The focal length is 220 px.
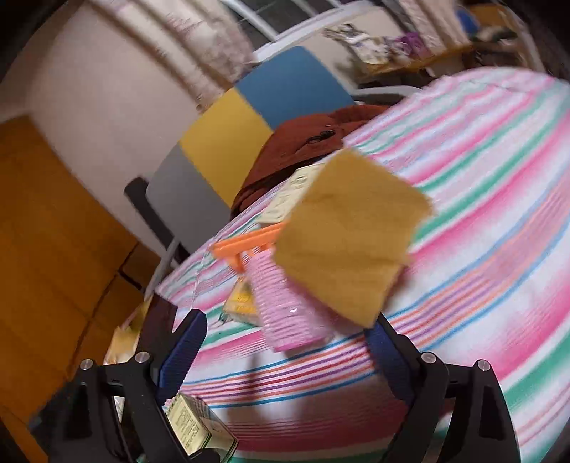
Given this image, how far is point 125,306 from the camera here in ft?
3.49

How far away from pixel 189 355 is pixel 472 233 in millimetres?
188

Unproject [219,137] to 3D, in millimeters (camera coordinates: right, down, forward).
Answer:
(-289, -503, 860)

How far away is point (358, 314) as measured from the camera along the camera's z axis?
97 millimetres

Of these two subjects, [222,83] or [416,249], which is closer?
[416,249]

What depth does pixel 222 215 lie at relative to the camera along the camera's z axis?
1.02 metres

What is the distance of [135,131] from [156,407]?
4.983ft

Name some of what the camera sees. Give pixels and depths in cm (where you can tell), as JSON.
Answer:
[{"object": "yellow sponge", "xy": [349, 234]}, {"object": "orange handle", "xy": [252, 240], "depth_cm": 14.6}]

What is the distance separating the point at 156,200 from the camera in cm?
105.0

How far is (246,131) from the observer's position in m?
0.84

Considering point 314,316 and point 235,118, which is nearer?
point 314,316

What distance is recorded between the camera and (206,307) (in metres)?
0.29

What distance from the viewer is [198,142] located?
882mm

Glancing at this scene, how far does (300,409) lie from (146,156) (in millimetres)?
1487

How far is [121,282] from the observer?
1122mm

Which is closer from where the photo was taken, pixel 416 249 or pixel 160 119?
pixel 416 249

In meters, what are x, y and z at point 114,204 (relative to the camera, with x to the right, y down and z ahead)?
(-1.263, -0.339, 1.248)

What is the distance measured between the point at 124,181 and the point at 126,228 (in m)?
0.38
